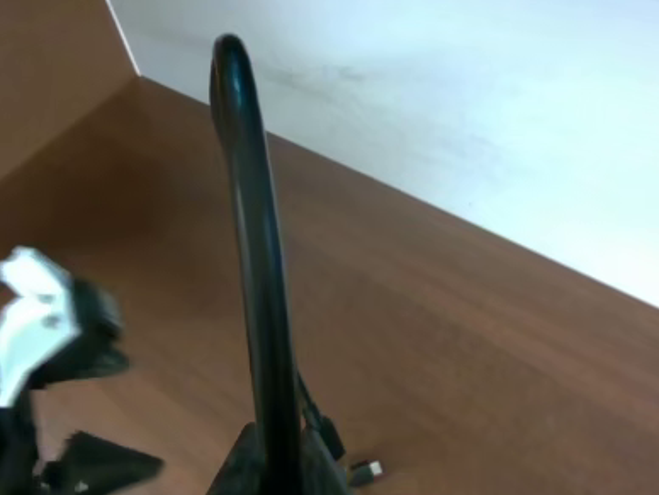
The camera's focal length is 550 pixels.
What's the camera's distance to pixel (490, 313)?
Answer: Approx. 27.1 inches.
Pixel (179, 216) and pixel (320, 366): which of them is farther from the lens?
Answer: Pixel (179, 216).
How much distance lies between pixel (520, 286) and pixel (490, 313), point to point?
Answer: Approx. 2.3 inches.
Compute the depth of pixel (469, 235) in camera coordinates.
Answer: Approx. 30.2 inches.
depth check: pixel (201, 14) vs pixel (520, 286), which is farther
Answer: Pixel (201, 14).
